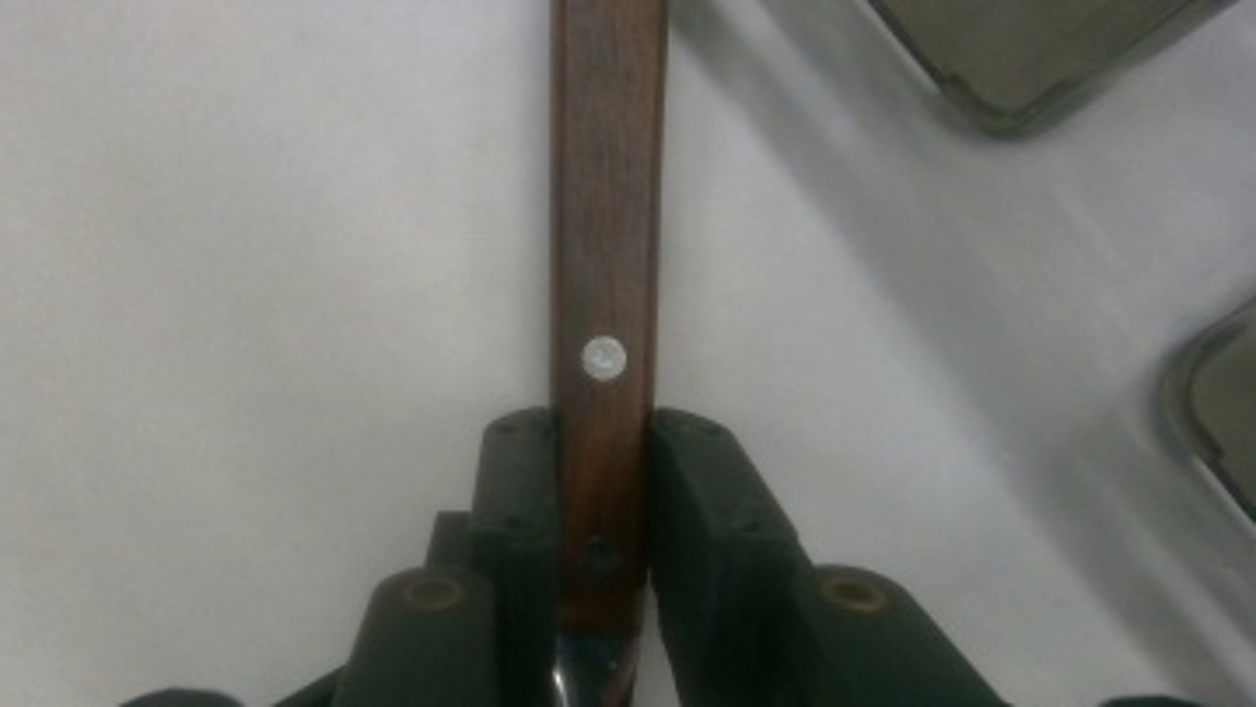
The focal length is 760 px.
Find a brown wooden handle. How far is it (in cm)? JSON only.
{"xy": [614, 201], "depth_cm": 8.6}
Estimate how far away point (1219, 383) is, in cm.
10.0
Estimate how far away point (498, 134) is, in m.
0.116
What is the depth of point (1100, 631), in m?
0.108
